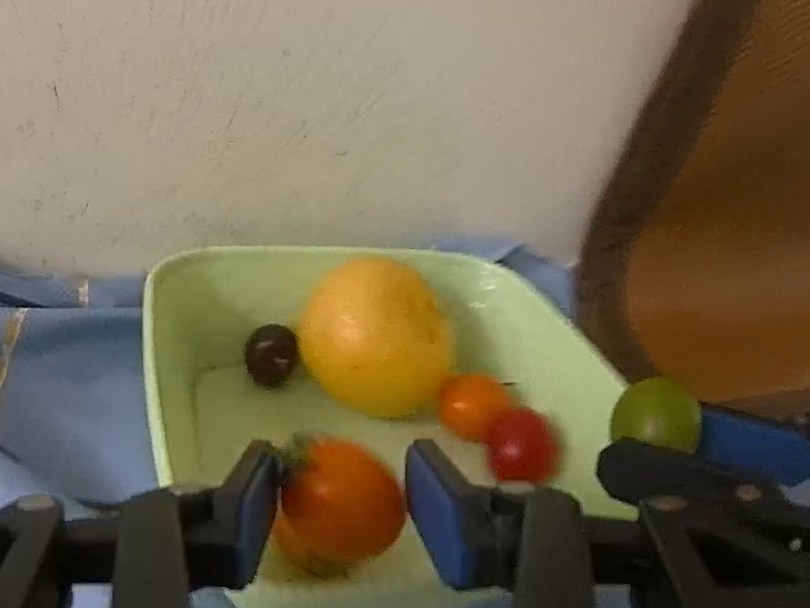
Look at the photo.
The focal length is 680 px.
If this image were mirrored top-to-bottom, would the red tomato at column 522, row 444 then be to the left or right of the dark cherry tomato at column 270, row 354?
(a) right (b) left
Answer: a
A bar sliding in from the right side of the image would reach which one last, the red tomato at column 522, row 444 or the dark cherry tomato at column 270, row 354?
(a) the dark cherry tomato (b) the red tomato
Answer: a
